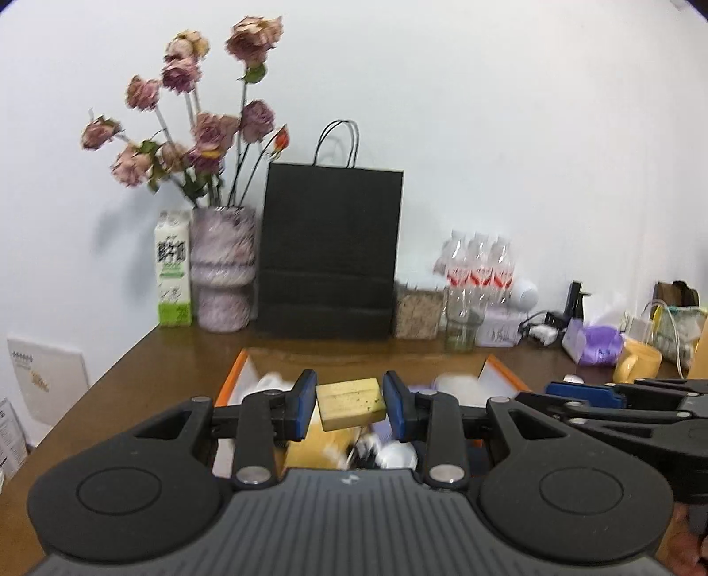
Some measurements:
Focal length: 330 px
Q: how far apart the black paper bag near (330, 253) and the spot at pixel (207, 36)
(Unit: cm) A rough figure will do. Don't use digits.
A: sixty-one centimetres
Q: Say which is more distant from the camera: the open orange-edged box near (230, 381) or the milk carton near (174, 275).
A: the milk carton
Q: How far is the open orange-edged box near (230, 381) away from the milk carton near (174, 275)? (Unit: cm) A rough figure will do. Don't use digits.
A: thirty-eight centimetres
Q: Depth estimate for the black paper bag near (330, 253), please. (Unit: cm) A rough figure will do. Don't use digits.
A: sixty centimetres
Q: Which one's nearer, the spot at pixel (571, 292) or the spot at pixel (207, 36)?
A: the spot at pixel (207, 36)
